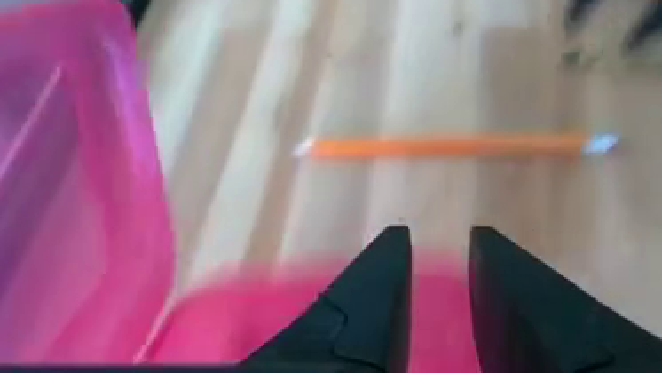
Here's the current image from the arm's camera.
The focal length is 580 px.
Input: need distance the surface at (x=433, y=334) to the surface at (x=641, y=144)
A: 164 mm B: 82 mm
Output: A
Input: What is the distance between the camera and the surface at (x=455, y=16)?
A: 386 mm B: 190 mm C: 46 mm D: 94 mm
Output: A
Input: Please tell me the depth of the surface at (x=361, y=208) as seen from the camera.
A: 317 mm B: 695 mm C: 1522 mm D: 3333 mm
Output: A
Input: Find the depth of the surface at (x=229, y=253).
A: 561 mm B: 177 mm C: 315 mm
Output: C
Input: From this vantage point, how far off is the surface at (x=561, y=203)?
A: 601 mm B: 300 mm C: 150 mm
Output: B
